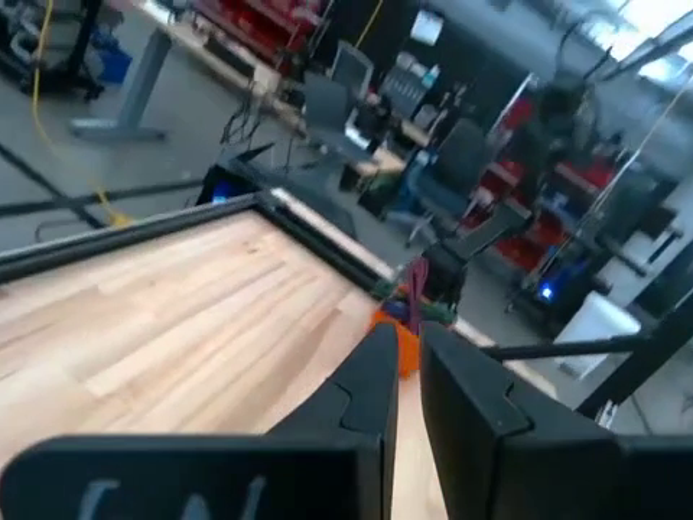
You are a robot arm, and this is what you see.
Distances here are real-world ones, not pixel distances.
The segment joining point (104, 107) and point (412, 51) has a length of 2.94 m.
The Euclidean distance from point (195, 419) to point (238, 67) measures 2.08 m.
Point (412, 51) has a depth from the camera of 4.65 m.
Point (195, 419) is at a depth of 0.45 m.
